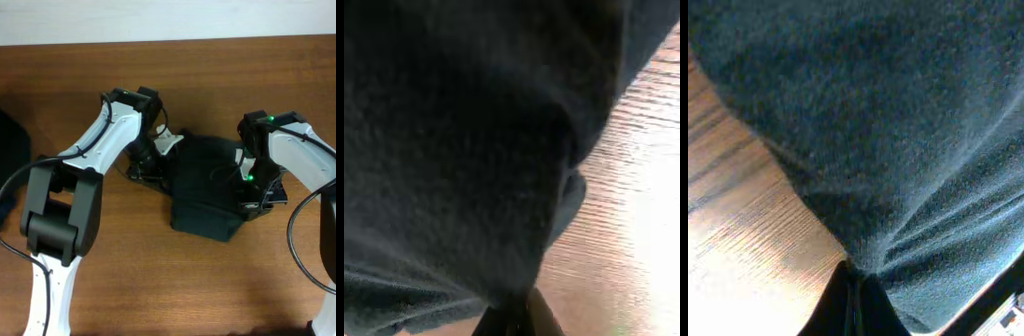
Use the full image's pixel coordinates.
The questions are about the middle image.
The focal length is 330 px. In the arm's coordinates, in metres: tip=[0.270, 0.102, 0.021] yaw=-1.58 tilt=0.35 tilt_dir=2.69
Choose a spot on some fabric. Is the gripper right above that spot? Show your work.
Fabric: at (399, 153)
Where the gripper would land: (523, 265)
Gap right in the image ≈ -0.038 m
Gap up in the image ≈ 0.032 m
Image right, in the arm's axes = (cos(yaw), sin(yaw)) = (cos(-1.58), sin(-1.58)) = (-0.009, -1.000)
Image up, in the arm's axes = (-sin(yaw), cos(yaw)) = (1.000, -0.009)
Move = gap right * image right + gap up * image up = -0.038 * (-0.009, -1.000) + 0.032 * (1.000, -0.009) = (0.032, 0.038) m
Target = tip + move = (0.270, 0.102) + (0.032, 0.038) = (0.302, 0.140) m
Length of the move = sqrt(0.032^2 + 0.038^2) = 0.050 m
Lined up (within 0.02 m)? 0.050 >= 0.02, so no
